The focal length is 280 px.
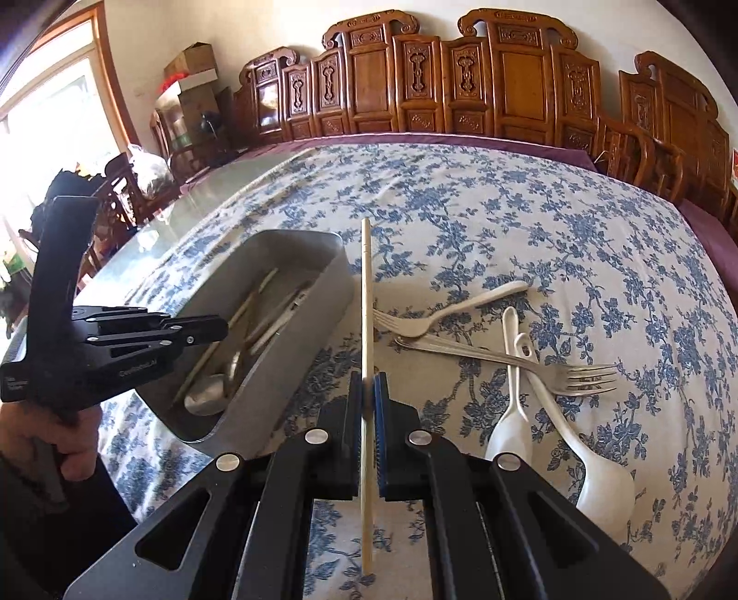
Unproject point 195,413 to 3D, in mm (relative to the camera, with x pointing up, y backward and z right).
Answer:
(-83, -189, -139)

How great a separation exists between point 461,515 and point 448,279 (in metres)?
0.234

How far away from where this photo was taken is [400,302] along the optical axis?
25.3cm

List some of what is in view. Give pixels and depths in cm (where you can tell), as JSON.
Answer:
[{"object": "pale chopstick", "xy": [366, 299]}, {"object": "white fork", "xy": [443, 313], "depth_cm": 22.8}, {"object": "steel fork", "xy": [554, 369], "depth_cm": 17.4}]

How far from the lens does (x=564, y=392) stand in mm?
162

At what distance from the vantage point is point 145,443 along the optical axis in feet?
0.611

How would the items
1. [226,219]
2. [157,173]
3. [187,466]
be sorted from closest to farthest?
[187,466]
[226,219]
[157,173]

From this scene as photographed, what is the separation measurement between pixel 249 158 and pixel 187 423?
1576 millimetres

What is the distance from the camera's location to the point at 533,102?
2.509ft

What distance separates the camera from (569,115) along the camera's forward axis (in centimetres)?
71.2

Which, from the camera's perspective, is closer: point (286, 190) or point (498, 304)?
point (498, 304)

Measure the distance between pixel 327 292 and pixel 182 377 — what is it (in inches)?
6.42

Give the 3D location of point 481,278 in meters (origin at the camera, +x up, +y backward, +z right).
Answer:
(0.032, -0.256, 0.110)

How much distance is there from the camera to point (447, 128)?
1024 millimetres

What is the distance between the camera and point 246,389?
15.5cm

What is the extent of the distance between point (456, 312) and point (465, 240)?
4.46 inches

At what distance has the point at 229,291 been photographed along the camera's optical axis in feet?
0.879

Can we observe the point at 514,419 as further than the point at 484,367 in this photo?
No
